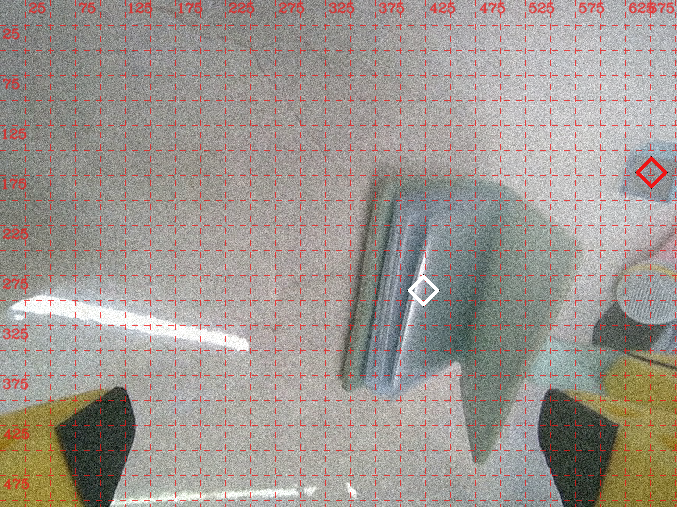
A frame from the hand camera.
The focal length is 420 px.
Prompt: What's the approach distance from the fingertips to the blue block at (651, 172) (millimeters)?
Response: 216 millimeters or so.

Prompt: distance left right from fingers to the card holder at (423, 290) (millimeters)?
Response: Best guess: 39 millimeters to the right.

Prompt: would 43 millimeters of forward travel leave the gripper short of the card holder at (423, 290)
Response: yes

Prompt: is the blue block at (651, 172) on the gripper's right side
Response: yes

